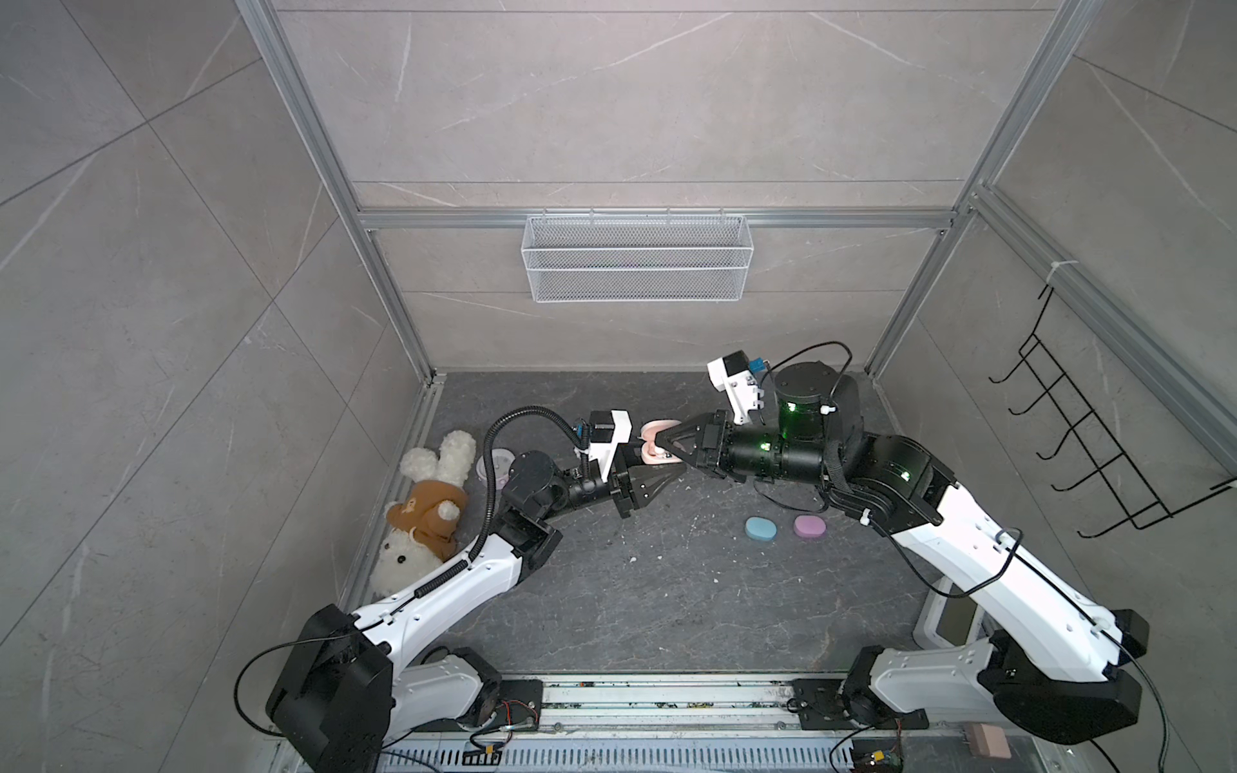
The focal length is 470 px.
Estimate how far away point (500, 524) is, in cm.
59.8
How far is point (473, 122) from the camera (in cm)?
81.2
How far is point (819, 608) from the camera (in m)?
0.849
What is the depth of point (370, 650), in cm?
41.4
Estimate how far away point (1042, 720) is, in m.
0.427
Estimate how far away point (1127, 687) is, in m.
0.368
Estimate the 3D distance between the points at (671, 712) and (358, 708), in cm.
51.4
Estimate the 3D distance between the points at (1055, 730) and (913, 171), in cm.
88.5
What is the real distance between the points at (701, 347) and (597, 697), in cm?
80.9
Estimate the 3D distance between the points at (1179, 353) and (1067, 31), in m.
0.517
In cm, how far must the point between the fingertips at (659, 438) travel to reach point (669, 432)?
2.2
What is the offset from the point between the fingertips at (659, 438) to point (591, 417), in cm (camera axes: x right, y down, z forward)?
-8.4, -2.6, -0.5
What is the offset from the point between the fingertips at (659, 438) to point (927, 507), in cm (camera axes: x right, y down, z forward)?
21.7, 4.8, -18.1
